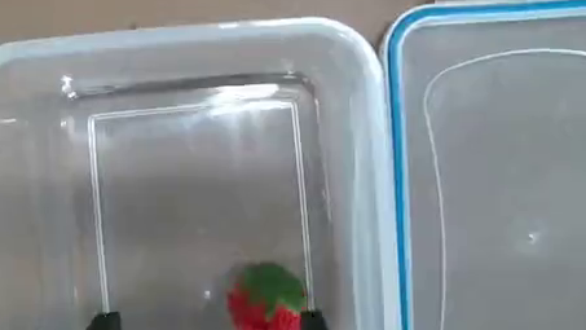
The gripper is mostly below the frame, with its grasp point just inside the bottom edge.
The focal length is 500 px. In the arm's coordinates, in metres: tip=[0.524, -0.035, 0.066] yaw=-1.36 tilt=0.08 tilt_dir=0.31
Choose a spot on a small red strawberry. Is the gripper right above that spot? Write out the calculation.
Small red strawberry: pixel (264, 316)
Spot straight below the gripper: (223, 275)
Error right in the image: about 0.017 m
Error up in the image: about -0.012 m
Image right, in the arm's axes = (cos(yaw), sin(yaw)) = (cos(-1.36), sin(-1.36)) = (0.209, -0.978)
Image up, in the arm's axes = (-sin(yaw), cos(yaw)) = (0.978, 0.209)
Move = error right * image right + error up * image up = 0.017 * (0.209, -0.978) + (-0.012) * (0.978, 0.209) = (-0.008, -0.019) m
New position = tip + move = (0.524, -0.035) + (-0.008, -0.019) = (0.516, -0.054) m
Length of the move = sqrt((-0.008)^2 + (-0.019)^2) = 0.021 m
Lined up (within 0.02 m)? 0.021 >= 0.02, so no
